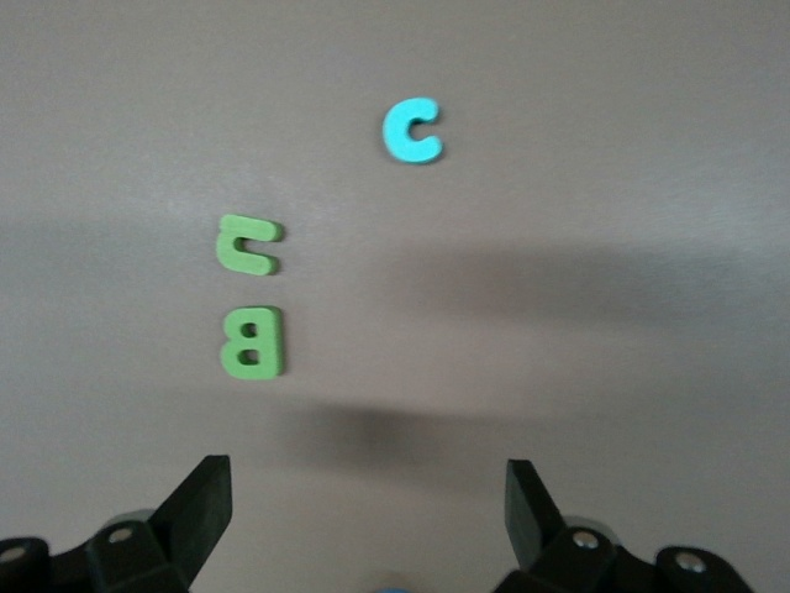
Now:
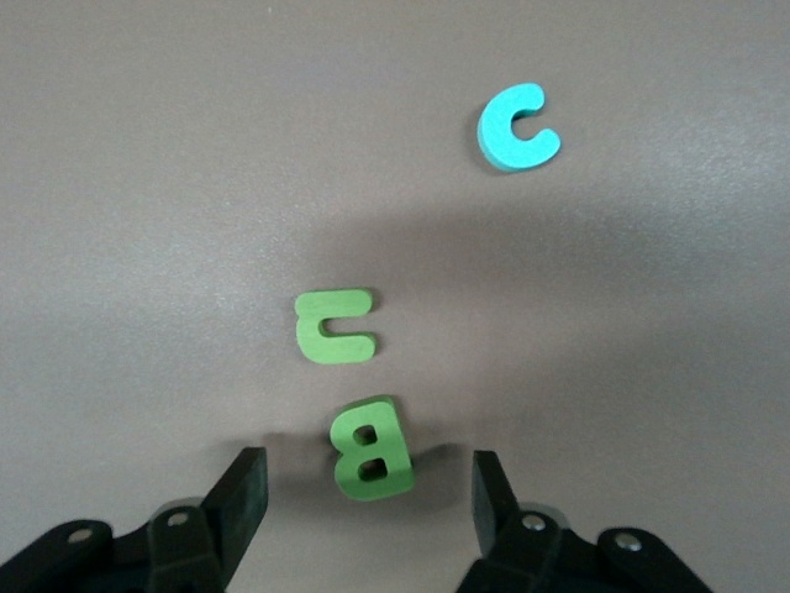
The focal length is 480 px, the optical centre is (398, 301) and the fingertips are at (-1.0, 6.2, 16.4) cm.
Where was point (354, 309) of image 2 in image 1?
[262, 235]
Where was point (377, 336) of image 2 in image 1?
[274, 260]
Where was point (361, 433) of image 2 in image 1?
[247, 327]
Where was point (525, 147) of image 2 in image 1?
[414, 146]
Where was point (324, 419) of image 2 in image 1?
[222, 311]
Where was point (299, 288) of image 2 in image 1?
[228, 210]
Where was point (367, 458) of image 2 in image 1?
[247, 347]
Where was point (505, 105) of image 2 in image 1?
[405, 111]
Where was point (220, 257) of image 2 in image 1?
[177, 173]
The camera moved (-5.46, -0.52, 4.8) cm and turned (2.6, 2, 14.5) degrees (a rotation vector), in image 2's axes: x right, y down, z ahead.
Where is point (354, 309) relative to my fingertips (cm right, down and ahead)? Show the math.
Same point in image 1: (262, 235)
Lens distortion: small
With the camera's turn undone = (262, 235) rotated by (-2.6, -2, -14.5) degrees = (235, 295)
Shift in x = 235 - 354 = -119 px
Pixels from centre = 235 - 398 = -163 px
Depth = (focal length * move right - pixels from centre * move ahead) / shift = (480 * (-5.46) - (-163) * 4.8) / (-119) = (-2620.8 - (-782.4)) / (-119) = -1838.4 / (-119) = 15.4 cm
Right of the camera = (x - centre x) * depth / focal length = (354 - 398) * 15.4 / 480 = -1.4 cm
Down from the camera = (y - centre y) * depth / focal length = (309 - 301) * 15.4 / 480 = 0.3 cm
From the fingertips = (right, down, depth) - fingertips = (-1.4, 0.3, 15.4) - (-1.0, 6.2, 16.4) = (-0.4, -5.9, -1.0) cm
Would closing now pinch that exact spot? no
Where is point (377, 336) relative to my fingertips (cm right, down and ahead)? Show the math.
Same point in image 1: (274, 260)
Lens distortion: small
With the camera's turn undone = (274, 260) rotated by (-2.6, -2, -14.5) degrees = (253, 316)
Shift in x = 253 - 377 = -124 px
Pixels from centre = 253 - 398 = -145 px
Depth = (focal length * move right - pixels from centre * move ahead) / shift = (480 * (-5.46) - (-145) * 4.8) / (-124) = (-2620.8 - (-696)) / (-124) = -1924.8 / (-124) = 15.5 cm
Right of the camera = (x - centre x) * depth / focal length = (377 - 398) * 15.5 / 480 = -0.7 cm
Down from the camera = (y - centre y) * depth / focal length = (336 - 301) * 15.5 / 480 = 1.1 cm
From the fingertips = (right, down, depth) - fingertips = (-0.7, 1.1, 15.5) - (-1.0, 6.2, 16.4) = (0.3, -5.1, -0.9) cm
Would closing now pinch that exact spot? no
